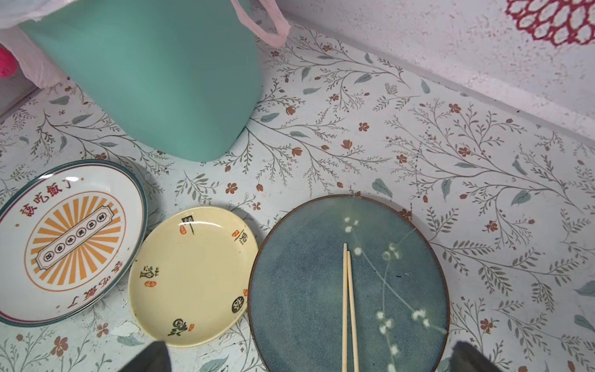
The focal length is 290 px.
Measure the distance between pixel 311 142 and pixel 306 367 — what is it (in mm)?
276

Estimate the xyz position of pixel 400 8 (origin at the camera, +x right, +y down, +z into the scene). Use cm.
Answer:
(17.1, -27.0, 47.4)

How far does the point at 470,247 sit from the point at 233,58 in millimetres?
363

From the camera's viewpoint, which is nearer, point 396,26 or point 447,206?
point 447,206

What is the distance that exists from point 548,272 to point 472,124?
21.3 cm

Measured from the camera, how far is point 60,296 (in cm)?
34.7

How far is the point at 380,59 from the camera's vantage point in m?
0.503

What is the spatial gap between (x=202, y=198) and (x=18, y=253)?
22.9 centimetres

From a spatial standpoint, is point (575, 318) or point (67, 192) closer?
point (575, 318)

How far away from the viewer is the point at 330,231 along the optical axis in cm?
35.4

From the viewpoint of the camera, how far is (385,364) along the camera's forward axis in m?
0.285

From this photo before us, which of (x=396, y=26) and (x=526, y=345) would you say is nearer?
(x=526, y=345)

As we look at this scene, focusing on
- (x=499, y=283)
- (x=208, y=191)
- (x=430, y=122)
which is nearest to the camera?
(x=499, y=283)

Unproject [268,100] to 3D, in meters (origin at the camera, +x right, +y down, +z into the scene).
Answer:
(-0.046, -0.130, 0.478)

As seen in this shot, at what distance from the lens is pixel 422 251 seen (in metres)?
0.326

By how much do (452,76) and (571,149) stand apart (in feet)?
0.671

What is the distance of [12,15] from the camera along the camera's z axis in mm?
226

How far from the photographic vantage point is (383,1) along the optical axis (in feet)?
1.579

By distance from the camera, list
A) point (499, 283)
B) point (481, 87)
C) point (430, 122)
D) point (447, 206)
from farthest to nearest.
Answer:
point (481, 87) > point (430, 122) > point (447, 206) > point (499, 283)

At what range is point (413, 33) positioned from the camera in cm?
49.0

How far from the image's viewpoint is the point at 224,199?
0.401m

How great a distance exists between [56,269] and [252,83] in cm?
33.6

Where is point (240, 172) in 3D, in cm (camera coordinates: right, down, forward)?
(-8.1, -1.8, 41.9)
